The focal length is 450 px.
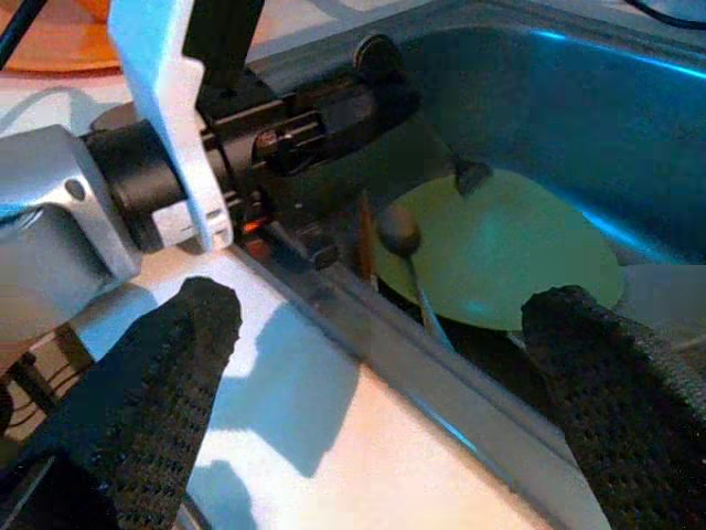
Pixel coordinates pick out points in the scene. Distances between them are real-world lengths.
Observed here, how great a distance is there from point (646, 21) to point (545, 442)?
41.9 cm

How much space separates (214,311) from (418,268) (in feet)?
0.98

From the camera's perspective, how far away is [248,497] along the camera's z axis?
0.445 feet

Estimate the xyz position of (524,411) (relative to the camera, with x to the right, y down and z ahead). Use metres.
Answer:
(0.062, 0.051, 0.151)

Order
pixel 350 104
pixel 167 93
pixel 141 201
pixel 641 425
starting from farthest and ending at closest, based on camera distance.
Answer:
1. pixel 350 104
2. pixel 141 201
3. pixel 167 93
4. pixel 641 425

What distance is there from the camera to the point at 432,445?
147mm

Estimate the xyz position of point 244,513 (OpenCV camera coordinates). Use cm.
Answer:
(-3.0, 7.5, 13.2)

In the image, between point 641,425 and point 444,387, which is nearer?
point 641,425

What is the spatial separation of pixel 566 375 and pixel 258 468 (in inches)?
3.93

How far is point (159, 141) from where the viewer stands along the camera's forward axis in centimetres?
15.3

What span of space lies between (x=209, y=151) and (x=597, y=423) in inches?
5.35

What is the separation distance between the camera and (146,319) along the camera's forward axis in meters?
0.08

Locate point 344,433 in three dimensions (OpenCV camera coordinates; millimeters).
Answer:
(0, 58, 150)

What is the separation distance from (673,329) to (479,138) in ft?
0.81

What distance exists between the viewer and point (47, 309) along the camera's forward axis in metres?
0.14

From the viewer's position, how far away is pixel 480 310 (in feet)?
1.12

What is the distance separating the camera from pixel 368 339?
0.17 meters

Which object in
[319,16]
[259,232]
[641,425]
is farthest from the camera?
[319,16]

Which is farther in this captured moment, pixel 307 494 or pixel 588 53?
pixel 588 53

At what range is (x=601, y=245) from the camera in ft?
1.26

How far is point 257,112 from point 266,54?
0.22 m

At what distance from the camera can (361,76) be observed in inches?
7.27
